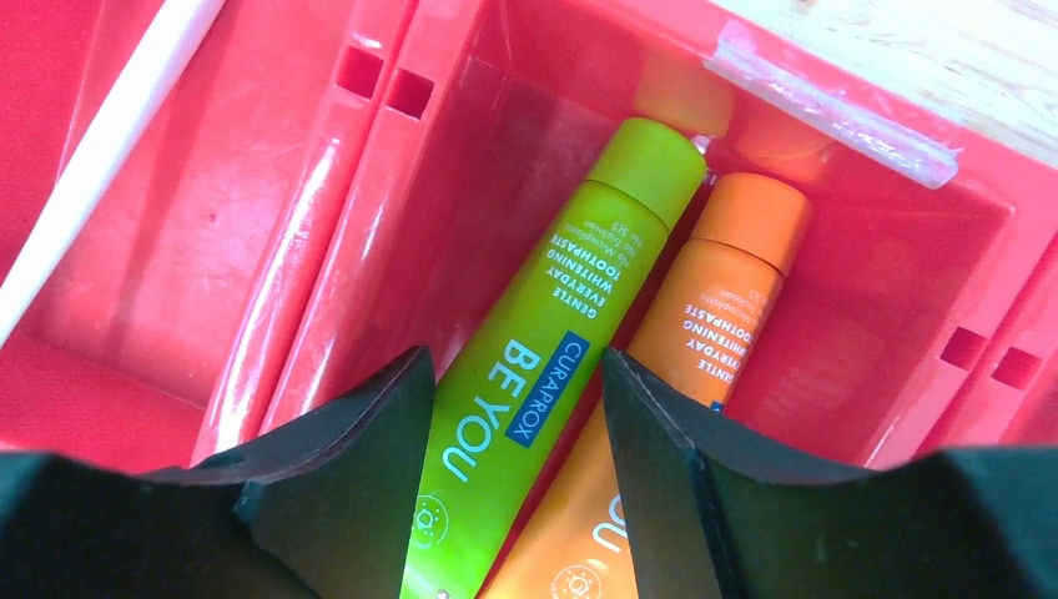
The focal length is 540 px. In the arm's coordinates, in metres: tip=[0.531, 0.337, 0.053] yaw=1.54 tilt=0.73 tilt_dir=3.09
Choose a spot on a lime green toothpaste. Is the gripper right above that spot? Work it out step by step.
Lime green toothpaste: pixel (568, 300)
Going straight down, the gripper lands at: (502, 361)
Offset right in the image ≈ 0.016 m
Offset up in the image ≈ 0.020 m
Image right, in the arm's axes = (cos(yaw), sin(yaw)) = (cos(1.54), sin(1.54)) = (0.031, 1.000)
Image up, in the arm's axes = (-sin(yaw), cos(yaw)) = (-1.000, 0.031)
Move = offset right × image right + offset up × image up = 0.016 × (0.031, 1.000) + 0.020 × (-1.000, 0.031) = (-0.020, 0.017) m
Goal = tip + move = (0.531, 0.337) + (-0.020, 0.017) = (0.511, 0.354) m
Distance to move = √((-0.020)² + 0.017²) = 0.026 m
Lined up (within 0.02 m)? 0.026 ≥ 0.02, so no
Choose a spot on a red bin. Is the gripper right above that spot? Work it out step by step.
Red bin: pixel (873, 248)
Going straight down, the gripper lands at: (502, 361)
Offset right in the image ≈ 0.090 m
Offset up in the image ≈ 0.031 m
Image right, in the arm's axes = (cos(yaw), sin(yaw)) = (cos(1.54), sin(1.54)) = (0.031, 1.000)
Image up, in the arm's axes = (-sin(yaw), cos(yaw)) = (-1.000, 0.031)
Move = offset right × image right + offset up × image up = 0.090 × (0.031, 1.000) + 0.031 × (-1.000, 0.031) = (-0.028, 0.091) m
Goal = tip + move = (0.531, 0.337) + (-0.028, 0.091) = (0.503, 0.428) m
Distance to move = √((-0.028)² + 0.091²) = 0.095 m
Lined up (within 0.02 m)? 0.095 ≥ 0.02, so no
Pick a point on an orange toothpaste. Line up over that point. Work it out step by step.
Orange toothpaste: pixel (710, 300)
Going straight down, the gripper lands at: (502, 361)
Offset right in the image ≈ 0.054 m
Offset up in the image ≈ 0.018 m
Image right, in the arm's axes = (cos(yaw), sin(yaw)) = (cos(1.54), sin(1.54)) = (0.031, 1.000)
Image up, in the arm's axes = (-sin(yaw), cos(yaw)) = (-1.000, 0.031)
Move = offset right × image right + offset up × image up = 0.054 × (0.031, 1.000) + 0.018 × (-1.000, 0.031) = (-0.016, 0.055) m
Goal = tip + move = (0.531, 0.337) + (-0.016, 0.055) = (0.515, 0.392) m
Distance to move = √((-0.016)² + 0.055²) = 0.057 m
Lined up before the move (within 0.02 m)? 0.057 ≥ 0.02, so no
